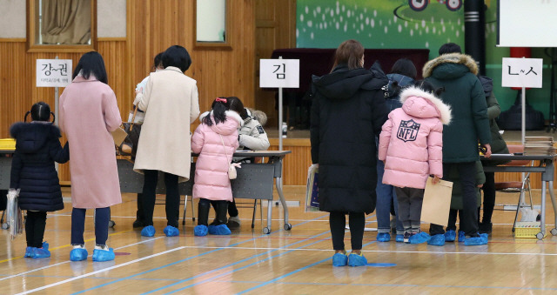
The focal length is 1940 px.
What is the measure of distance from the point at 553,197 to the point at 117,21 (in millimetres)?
9181

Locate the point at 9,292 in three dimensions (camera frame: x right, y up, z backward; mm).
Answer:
(-1459, -787, -10516)

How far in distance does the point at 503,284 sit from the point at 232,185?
5.22 meters

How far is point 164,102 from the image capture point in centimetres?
1483

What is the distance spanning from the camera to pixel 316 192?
40.8 ft

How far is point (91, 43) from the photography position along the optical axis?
23.5m

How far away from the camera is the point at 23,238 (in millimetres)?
14914

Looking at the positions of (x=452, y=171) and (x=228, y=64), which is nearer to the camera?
(x=452, y=171)

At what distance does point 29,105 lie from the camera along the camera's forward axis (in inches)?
937

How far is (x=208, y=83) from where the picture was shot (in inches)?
917

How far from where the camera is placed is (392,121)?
515 inches

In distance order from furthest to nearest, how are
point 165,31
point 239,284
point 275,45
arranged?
point 275,45 → point 165,31 → point 239,284

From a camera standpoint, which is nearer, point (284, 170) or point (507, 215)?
point (507, 215)

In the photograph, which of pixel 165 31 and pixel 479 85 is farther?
pixel 165 31

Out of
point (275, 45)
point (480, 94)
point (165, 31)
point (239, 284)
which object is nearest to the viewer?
point (239, 284)

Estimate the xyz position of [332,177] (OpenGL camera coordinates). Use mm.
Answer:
(330, -185, -11773)

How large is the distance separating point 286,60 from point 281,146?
103cm

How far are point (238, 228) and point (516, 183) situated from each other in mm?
2323

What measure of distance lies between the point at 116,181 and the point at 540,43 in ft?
45.7

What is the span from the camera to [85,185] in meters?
12.4

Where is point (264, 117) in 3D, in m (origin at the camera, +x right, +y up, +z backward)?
(-0.13, 0.26, -17.11)

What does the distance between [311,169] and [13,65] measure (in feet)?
39.6

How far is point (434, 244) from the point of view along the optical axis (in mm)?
13914
